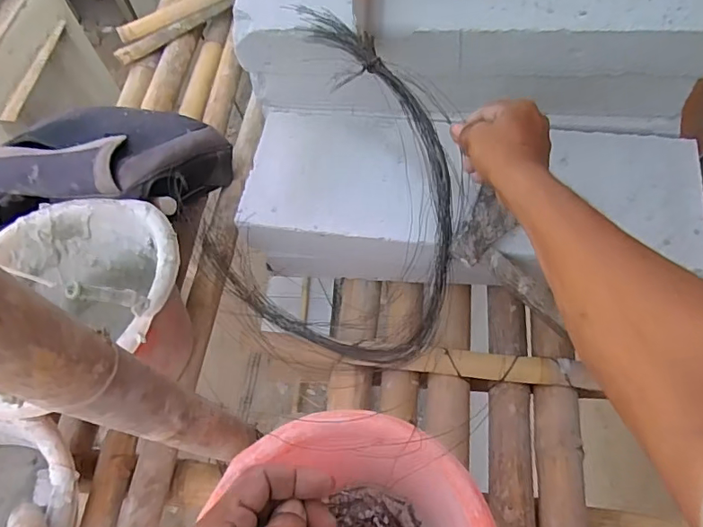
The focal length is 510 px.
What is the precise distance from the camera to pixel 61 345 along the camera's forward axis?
0.31 meters

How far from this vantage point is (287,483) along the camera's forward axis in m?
0.33

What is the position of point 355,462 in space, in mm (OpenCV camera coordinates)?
(5, 199, 512)

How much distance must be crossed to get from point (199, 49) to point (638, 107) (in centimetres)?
87.0

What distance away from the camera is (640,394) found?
0.31 m

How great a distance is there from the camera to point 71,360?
0.32 meters

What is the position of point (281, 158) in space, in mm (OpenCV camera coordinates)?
(-101, -152, 744)

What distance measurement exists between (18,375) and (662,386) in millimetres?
374

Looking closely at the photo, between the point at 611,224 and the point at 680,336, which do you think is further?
the point at 611,224

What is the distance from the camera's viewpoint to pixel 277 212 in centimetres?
70.2

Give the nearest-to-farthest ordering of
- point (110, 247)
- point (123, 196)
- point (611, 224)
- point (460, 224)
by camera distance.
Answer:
point (611, 224) < point (460, 224) < point (123, 196) < point (110, 247)

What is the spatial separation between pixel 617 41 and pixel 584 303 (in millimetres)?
381

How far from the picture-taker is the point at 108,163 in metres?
0.69

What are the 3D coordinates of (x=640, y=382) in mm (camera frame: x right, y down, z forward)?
(181, 75, 314)

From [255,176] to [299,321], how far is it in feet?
0.72

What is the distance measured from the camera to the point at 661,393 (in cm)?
30.3

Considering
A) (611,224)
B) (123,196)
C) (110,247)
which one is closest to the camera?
(611,224)

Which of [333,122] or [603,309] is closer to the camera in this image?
[603,309]

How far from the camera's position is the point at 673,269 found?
0.34m

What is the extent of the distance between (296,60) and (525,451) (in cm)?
60.8

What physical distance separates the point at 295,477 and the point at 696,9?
63.2 cm

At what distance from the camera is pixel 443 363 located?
0.72 m

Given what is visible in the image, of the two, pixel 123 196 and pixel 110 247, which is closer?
pixel 123 196
